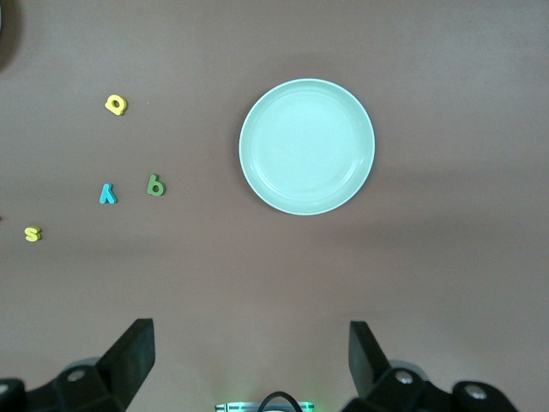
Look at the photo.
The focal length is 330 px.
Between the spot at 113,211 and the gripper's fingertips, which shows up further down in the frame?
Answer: the gripper's fingertips
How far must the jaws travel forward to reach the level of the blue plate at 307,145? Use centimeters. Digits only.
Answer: 35.6
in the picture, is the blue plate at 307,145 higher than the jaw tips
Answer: yes
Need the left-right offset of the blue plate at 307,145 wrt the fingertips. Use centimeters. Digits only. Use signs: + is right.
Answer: +6.1
